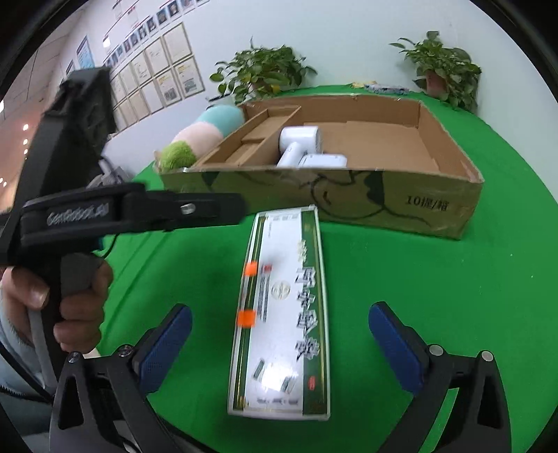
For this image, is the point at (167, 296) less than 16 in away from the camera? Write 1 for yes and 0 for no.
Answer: 1
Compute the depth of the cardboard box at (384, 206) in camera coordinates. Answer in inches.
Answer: 7.7 in
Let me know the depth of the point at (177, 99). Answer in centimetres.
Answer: 130.9 cm
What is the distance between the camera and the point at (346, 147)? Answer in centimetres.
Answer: 33.6 cm
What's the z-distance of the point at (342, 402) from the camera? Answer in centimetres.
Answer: 11.9 cm
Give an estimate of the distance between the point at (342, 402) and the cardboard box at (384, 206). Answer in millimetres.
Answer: 180 mm
